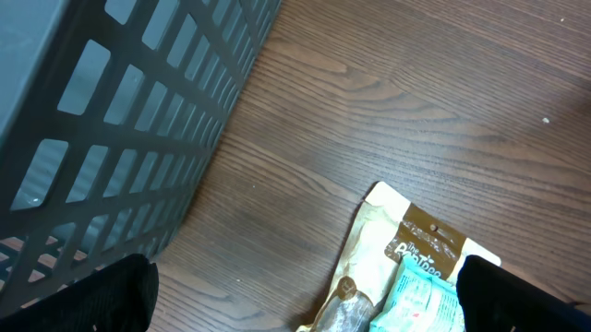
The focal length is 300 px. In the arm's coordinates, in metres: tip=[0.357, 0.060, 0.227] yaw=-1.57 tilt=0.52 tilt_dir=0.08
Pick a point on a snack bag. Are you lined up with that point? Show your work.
Snack bag: at (397, 231)
Spot straight below the gripper: (305, 211)
Gap right in the image ≈ 0.096 m
Gap up in the image ≈ -0.018 m
Image right, in the arm's axes = (cos(yaw), sin(yaw)) = (cos(-1.57), sin(-1.57)) = (0.001, -1.000)
Image up, in the arm's axes = (-sin(yaw), cos(yaw)) = (1.000, 0.001)
Move = gap right * image right + gap up * image up = 0.096 * (0.001, -1.000) + (-0.018) * (1.000, 0.001) = (-0.018, -0.096) m
Goal = tip + move = (0.357, 0.060) + (-0.018, -0.096) = (0.339, -0.036) m
Distance to move = sqrt((-0.018)^2 + (-0.096)^2) = 0.098 m
Lined up (within 0.02 m)? 0.098 >= 0.02, so no
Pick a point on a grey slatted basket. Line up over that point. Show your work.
Grey slatted basket: at (83, 142)
Spot straight below the gripper: (305, 211)
Gap right in the image ≈ -0.088 m
Gap up in the image ≈ 0.044 m
Image right, in the arm's axes = (cos(yaw), sin(yaw)) = (cos(-1.57), sin(-1.57)) = (0.001, -1.000)
Image up, in the arm's axes = (-sin(yaw), cos(yaw)) = (1.000, 0.001)
Move = gap right * image right + gap up * image up = -0.088 * (0.001, -1.000) + 0.044 * (1.000, 0.001) = (0.044, 0.088) m
Goal = tip + move = (0.357, 0.060) + (0.044, 0.088) = (0.401, 0.148) m
Distance to move = sqrt(0.044^2 + 0.088^2) = 0.098 m
Lined up before the move (within 0.02 m)? 0.098 >= 0.02, so no
